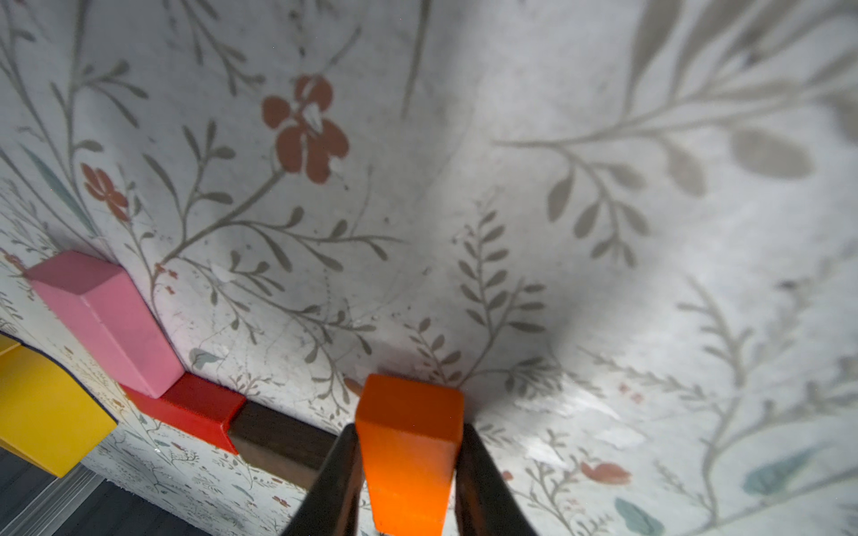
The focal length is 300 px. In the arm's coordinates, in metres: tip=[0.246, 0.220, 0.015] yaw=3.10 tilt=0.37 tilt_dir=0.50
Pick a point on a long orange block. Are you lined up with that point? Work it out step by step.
Long orange block: pixel (408, 417)
Where the gripper would land: (418, 434)
Error right in the picture: about -0.002 m
Error up in the picture: about 0.016 m
Picture right, in the arm's axes = (cos(yaw), sin(yaw)) = (cos(3.10), sin(3.10)) = (-0.999, 0.042)
Picture up, in the arm's axes = (-sin(yaw), cos(yaw)) = (-0.042, -0.999)
Move = error right * picture right + error up * picture up = -0.002 * (-0.999, 0.042) + 0.016 * (-0.042, -0.999) = (0.001, -0.016) m
Target = tip + move = (0.246, 0.220) + (0.001, -0.016) = (0.247, 0.204) m
Distance to move = sqrt(0.001^2 + (-0.016)^2) = 0.016 m
Lined up (within 0.02 m)? 0.016 < 0.02, so yes
